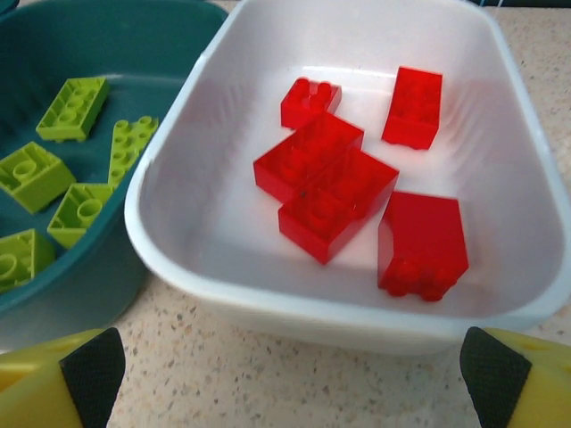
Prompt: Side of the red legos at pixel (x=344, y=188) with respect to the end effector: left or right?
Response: Right

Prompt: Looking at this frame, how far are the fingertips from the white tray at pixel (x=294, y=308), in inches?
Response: 0.5 in

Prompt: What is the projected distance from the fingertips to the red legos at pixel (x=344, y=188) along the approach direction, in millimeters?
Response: 105 mm

